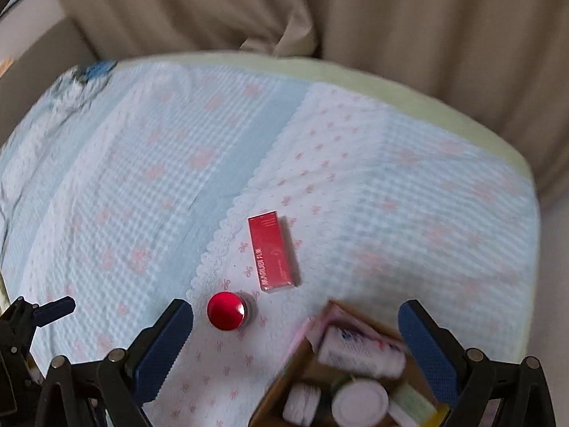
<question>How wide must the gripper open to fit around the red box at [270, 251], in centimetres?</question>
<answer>4.3 cm wide.</answer>
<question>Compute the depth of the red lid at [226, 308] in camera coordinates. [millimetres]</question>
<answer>Roughly 294 mm.</answer>
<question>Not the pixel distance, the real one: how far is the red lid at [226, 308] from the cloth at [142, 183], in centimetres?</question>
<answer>Somewhere around 31.3 cm.</answer>
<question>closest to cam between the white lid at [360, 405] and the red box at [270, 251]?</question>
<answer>Pretty sure it's the white lid.</answer>
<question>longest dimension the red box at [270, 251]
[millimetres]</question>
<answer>I'd guess 100 mm.</answer>
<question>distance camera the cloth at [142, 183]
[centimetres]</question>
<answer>I'd say 41.0 cm.</answer>
